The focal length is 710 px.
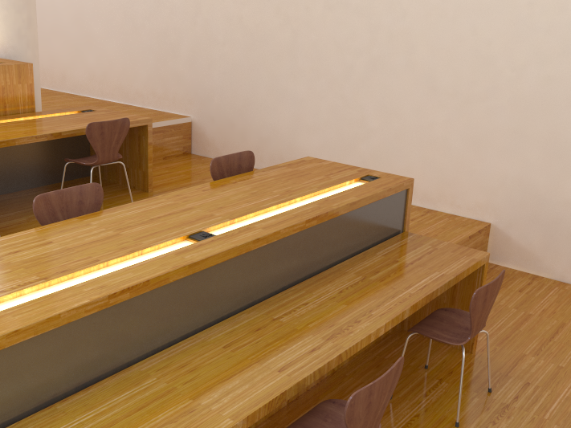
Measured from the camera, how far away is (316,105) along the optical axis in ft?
20.3

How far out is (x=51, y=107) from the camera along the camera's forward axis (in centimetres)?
723

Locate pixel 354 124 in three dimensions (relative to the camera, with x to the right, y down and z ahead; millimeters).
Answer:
(580, -749, 5988)

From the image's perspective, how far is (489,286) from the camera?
129 inches

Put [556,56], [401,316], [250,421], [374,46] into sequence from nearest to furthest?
[250,421] → [401,316] → [556,56] → [374,46]

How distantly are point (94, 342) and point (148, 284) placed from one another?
0.92 ft

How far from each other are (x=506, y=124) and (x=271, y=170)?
202cm

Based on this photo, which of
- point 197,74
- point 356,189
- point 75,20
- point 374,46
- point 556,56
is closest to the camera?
point 356,189

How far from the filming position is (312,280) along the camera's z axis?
343cm

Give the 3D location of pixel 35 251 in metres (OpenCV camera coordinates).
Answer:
(-0.97, 0.15, 2.77)

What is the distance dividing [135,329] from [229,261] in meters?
0.53

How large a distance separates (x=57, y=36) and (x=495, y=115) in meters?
5.20

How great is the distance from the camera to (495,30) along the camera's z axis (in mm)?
5116

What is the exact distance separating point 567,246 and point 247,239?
3043 mm

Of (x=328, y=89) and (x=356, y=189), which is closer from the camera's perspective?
(x=356, y=189)

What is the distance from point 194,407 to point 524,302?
10.2 ft

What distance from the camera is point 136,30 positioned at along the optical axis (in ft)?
24.0

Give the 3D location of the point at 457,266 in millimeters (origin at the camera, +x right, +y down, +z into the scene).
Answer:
(894, 272, 3714)

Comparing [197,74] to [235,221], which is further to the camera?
[197,74]

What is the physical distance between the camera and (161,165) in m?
6.68

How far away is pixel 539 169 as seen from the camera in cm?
514

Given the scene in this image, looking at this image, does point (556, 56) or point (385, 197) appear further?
point (556, 56)

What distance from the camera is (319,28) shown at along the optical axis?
5.99 metres
